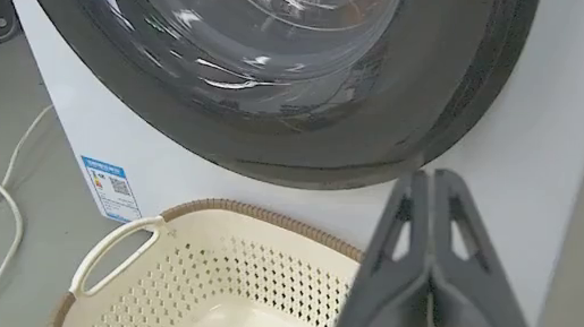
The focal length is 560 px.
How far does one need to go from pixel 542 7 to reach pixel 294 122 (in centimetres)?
23.6

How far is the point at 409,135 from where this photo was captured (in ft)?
1.461

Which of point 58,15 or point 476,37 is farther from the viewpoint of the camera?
point 58,15

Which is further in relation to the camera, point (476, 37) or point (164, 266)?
point (164, 266)

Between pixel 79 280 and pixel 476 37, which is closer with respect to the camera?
pixel 476 37

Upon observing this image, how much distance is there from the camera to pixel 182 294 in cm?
70.7

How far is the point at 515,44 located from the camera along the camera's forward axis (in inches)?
13.60

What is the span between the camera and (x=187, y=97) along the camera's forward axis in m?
0.565

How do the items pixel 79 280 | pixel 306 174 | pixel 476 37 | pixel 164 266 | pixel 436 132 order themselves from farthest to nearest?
1. pixel 164 266
2. pixel 79 280
3. pixel 306 174
4. pixel 436 132
5. pixel 476 37

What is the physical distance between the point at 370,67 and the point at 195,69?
18.9 cm

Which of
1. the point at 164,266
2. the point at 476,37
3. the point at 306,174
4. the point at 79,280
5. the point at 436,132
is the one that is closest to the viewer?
the point at 476,37

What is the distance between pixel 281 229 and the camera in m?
0.640

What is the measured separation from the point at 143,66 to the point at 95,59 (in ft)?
0.183

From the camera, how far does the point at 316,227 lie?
63.5cm

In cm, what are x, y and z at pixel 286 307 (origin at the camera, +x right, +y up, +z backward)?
(-0.5, -17.6, -70.0)

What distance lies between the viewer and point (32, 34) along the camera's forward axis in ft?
2.226

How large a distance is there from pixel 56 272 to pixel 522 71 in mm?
683

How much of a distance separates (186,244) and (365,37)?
343mm

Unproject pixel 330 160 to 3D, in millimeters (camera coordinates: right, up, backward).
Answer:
(35, 3, -506)

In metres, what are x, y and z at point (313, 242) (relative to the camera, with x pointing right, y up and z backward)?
(0.025, -0.087, -0.621)

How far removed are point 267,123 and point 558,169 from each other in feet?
0.861

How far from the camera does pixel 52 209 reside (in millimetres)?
933

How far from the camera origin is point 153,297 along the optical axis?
2.220ft
